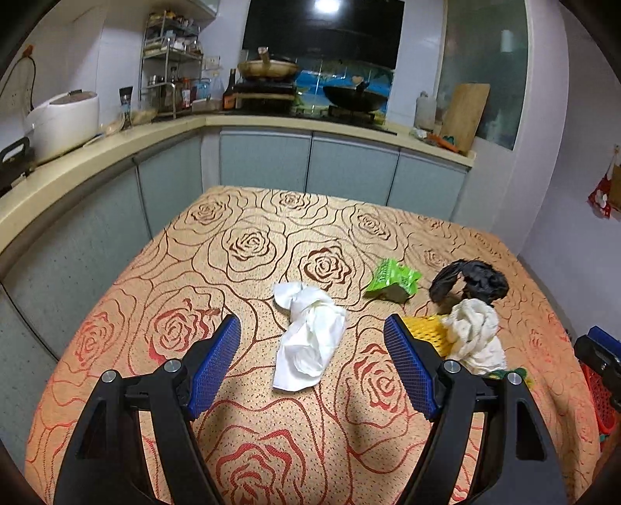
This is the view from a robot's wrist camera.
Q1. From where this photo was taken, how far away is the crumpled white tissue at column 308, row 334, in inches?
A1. Roughly 6.4 in.

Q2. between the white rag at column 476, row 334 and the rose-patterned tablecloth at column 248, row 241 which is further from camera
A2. The rose-patterned tablecloth.

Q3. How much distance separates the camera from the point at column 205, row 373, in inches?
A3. Roughly 2.9 in.

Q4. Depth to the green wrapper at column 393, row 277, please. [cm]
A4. Roughly 22.9 cm.

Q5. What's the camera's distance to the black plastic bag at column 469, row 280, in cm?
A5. Roughly 19.0 cm.

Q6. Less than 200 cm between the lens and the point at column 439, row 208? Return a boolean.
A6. True

